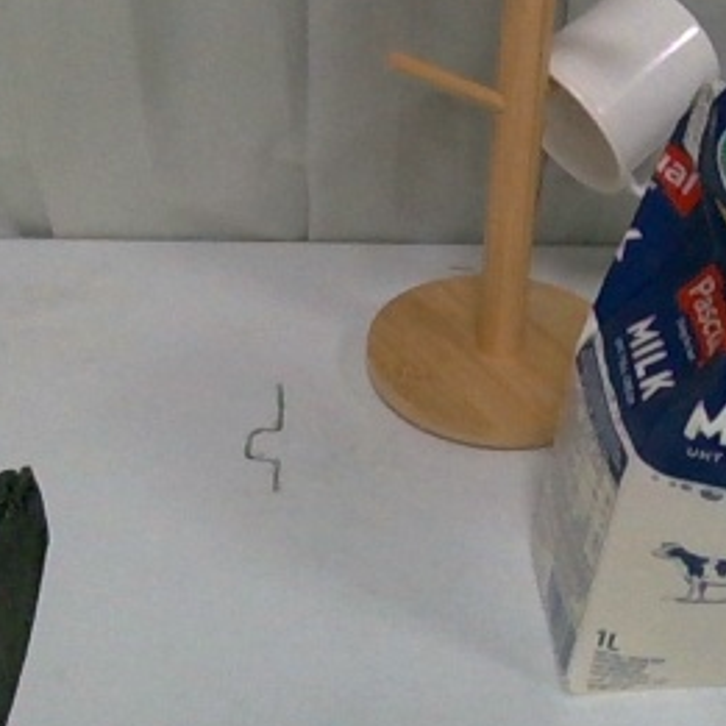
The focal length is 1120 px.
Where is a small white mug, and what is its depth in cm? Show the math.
Location: (632, 62)
Opposite edges: (562, 165), (675, 0)
Size in pixels = √((675 - 562)² + (165 - 0)²) = 200 px
Actual size ≈ 8.5 cm
Depth = focal length · actual size / size in pixels = 1120 · 8.5 / 200 = 47.6 cm
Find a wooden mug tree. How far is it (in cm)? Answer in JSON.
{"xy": [471, 354], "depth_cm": 51.6}
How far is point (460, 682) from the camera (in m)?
0.381
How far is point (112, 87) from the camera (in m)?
0.549
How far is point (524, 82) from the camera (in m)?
0.443
